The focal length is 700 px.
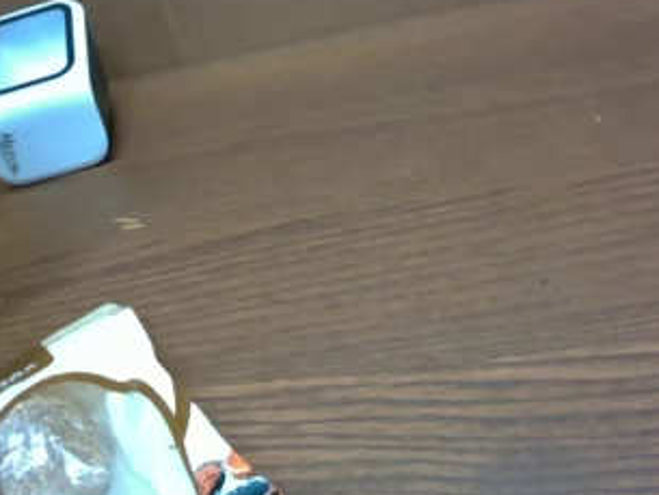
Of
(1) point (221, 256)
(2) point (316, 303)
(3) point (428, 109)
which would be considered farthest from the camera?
(3) point (428, 109)

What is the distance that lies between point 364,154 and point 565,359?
0.19 meters

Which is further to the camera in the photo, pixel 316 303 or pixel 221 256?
pixel 221 256

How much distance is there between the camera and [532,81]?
473 mm

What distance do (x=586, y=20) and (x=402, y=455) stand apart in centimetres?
37.1

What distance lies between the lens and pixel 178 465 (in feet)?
0.84

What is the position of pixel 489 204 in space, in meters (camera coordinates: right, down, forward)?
(0.082, -0.022, 0.384)

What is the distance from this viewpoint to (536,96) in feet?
1.50

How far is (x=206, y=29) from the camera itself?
59.9 cm

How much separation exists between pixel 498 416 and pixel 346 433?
59 mm

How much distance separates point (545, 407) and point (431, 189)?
15.6 cm

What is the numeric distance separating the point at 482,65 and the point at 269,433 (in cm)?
31.7

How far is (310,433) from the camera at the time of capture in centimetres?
28.8

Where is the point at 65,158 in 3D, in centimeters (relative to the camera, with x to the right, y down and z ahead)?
(-19.2, -6.5, 49.3)

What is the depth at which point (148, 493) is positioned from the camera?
0.823ft

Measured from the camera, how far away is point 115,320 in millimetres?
334

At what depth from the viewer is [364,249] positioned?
373mm

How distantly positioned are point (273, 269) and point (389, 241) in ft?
0.20

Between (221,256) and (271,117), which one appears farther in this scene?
(271,117)

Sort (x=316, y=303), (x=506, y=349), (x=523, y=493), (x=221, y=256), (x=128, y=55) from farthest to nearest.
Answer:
(x=128, y=55)
(x=221, y=256)
(x=316, y=303)
(x=506, y=349)
(x=523, y=493)

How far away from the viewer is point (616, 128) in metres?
0.42

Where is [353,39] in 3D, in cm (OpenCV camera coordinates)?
(1.7, -16.5, 57.7)

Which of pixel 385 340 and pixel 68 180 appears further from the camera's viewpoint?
pixel 68 180
